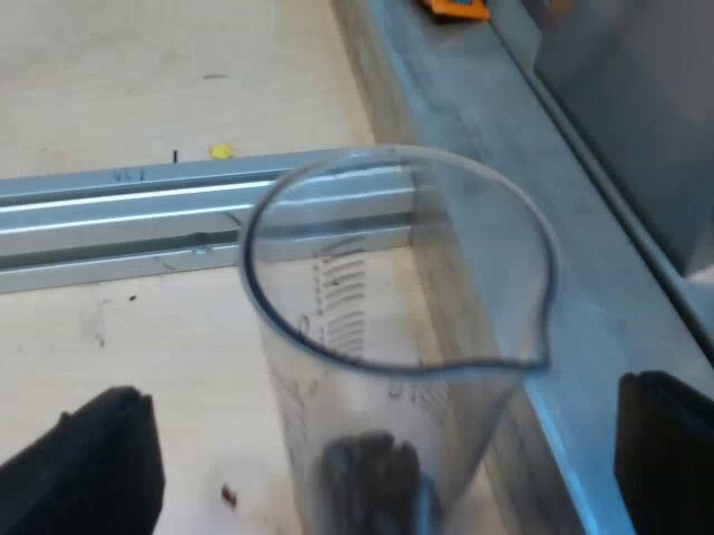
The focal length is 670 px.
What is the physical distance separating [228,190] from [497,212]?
0.10 metres

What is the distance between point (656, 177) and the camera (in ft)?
0.67

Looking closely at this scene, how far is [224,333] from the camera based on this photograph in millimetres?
240

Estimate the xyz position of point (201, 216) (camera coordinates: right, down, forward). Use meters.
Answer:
(-0.059, -0.024, 0.244)

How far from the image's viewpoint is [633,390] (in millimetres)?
113

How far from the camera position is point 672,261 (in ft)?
0.65

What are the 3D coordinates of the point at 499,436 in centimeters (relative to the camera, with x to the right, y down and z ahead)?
(3.8, 4.3, 19.3)

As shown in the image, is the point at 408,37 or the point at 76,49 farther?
the point at 76,49

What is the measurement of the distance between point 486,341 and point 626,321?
0.04 m

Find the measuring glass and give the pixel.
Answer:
(394, 353)

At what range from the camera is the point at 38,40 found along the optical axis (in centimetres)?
36.8

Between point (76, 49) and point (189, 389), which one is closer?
point (189, 389)

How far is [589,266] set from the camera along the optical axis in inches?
7.77

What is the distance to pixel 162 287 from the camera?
0.25m

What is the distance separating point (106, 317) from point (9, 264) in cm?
4.0

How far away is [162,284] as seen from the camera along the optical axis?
0.25 metres

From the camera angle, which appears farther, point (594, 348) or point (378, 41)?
point (378, 41)

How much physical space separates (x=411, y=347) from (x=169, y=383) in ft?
0.27
